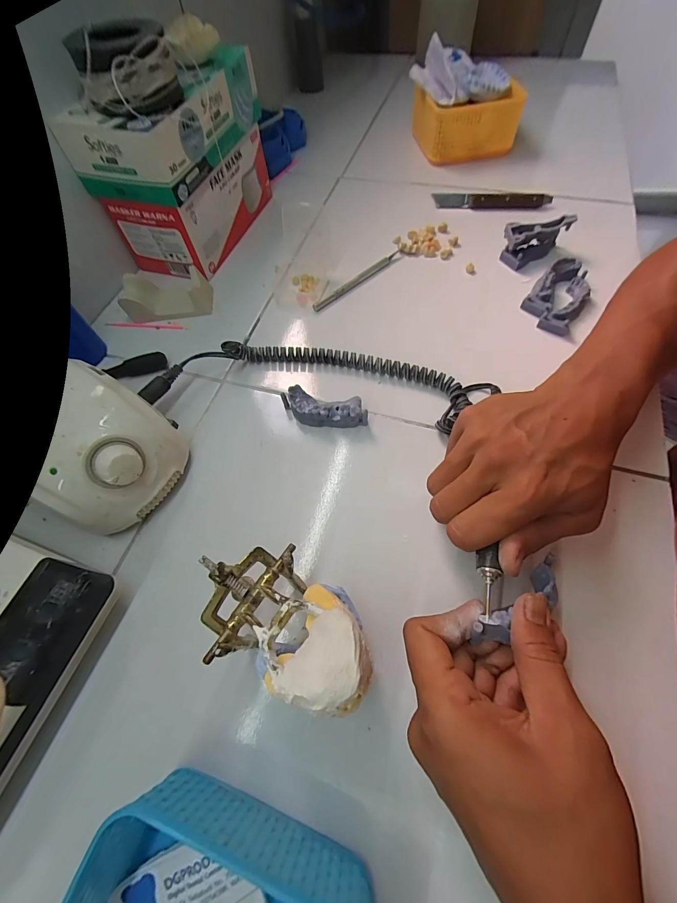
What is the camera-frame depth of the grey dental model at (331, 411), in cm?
32.1
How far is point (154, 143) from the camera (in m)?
0.338
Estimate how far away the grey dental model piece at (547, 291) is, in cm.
37.3
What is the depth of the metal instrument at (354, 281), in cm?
40.9
